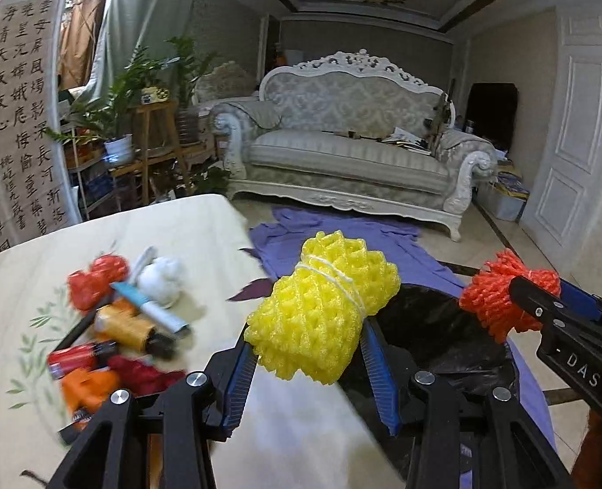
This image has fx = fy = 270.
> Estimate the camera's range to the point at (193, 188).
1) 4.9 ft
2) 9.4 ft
1
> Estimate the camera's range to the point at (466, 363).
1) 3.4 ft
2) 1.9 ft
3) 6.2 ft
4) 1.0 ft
4
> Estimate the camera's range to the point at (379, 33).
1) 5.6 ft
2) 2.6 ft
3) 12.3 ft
3
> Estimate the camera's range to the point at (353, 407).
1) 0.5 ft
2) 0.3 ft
1
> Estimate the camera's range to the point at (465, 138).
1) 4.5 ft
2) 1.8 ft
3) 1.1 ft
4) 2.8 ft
1
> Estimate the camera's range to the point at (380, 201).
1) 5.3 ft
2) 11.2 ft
1
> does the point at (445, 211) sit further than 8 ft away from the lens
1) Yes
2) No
2
